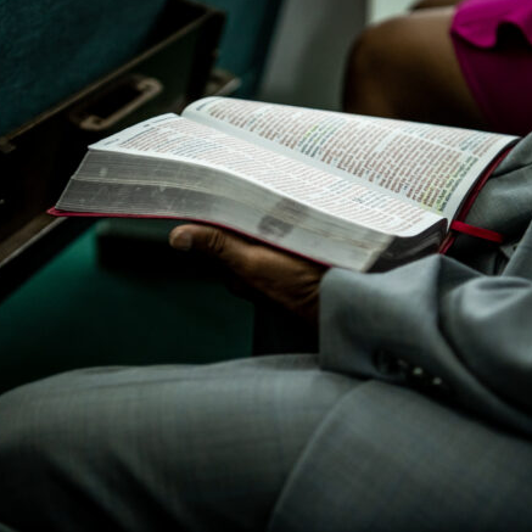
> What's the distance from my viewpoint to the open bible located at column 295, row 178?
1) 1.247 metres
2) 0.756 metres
2) 0.756 metres
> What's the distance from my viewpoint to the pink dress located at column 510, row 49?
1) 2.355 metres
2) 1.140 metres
2) 1.140 metres
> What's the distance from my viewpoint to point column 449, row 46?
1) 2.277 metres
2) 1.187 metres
2) 1.187 metres
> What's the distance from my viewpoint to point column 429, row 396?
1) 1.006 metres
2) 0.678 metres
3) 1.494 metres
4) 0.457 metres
2) 0.678 metres
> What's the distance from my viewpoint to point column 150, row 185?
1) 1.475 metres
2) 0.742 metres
2) 0.742 metres
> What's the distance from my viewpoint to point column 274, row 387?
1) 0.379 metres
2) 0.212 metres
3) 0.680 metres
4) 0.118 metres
3) 0.680 metres
